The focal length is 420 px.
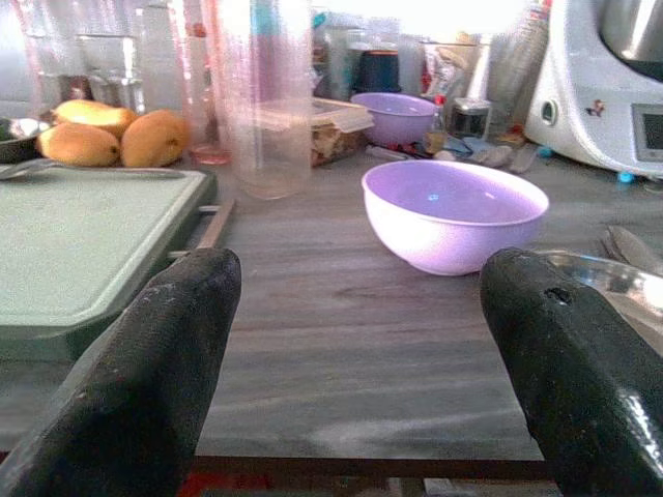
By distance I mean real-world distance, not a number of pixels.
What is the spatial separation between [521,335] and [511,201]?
28.4 centimetres

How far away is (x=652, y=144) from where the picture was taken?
528mm

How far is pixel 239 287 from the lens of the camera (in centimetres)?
10.0

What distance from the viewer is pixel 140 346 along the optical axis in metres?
0.060

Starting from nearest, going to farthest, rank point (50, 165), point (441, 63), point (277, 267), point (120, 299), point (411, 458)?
point (411, 458)
point (120, 299)
point (277, 267)
point (50, 165)
point (441, 63)

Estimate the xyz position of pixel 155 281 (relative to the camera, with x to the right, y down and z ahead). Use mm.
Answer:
(-31, 6, 73)

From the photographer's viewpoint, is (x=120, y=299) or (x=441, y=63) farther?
(x=441, y=63)

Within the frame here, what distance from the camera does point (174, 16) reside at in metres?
0.474

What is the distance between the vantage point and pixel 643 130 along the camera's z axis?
534 mm

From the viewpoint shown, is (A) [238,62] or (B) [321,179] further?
(B) [321,179]

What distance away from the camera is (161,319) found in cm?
6.4

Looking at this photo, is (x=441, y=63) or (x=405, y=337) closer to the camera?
(x=405, y=337)

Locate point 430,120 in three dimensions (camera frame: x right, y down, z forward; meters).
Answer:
(0.142, -0.182, 0.598)

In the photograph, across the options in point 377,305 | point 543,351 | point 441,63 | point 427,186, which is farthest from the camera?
point 441,63

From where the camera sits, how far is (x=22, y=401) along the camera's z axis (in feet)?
0.651

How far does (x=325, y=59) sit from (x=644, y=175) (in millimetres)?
509

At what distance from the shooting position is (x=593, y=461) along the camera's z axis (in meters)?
0.060

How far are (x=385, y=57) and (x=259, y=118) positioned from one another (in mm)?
391

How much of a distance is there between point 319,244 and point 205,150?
0.267 metres

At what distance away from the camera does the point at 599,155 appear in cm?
52.9

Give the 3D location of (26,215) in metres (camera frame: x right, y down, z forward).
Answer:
(-0.253, -0.025, 0.339)

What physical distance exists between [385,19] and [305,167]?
1.357 ft

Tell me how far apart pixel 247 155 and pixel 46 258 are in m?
0.202
